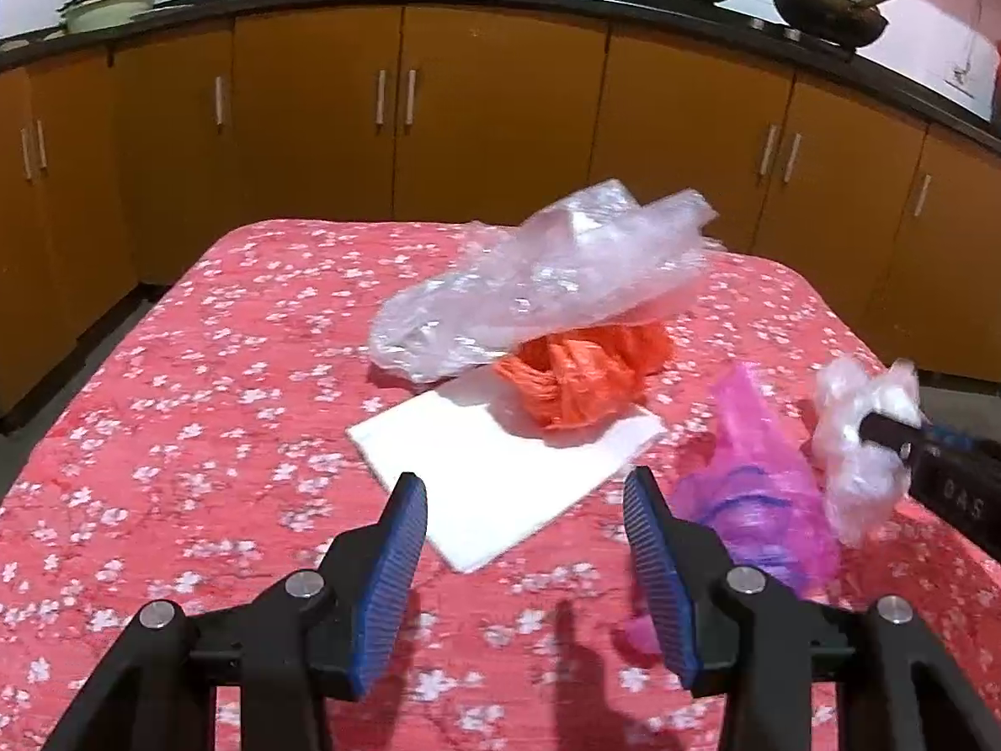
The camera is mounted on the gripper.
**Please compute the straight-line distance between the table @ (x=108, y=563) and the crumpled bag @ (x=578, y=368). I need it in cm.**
That's roughly 21.8 centimetres.

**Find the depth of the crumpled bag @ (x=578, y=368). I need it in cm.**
Roughly 21.7 centimetres.

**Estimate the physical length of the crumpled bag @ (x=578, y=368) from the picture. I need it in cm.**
About 8.1 centimetres.

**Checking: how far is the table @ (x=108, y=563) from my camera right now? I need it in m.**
The camera is 0.144 metres from the table @ (x=108, y=563).

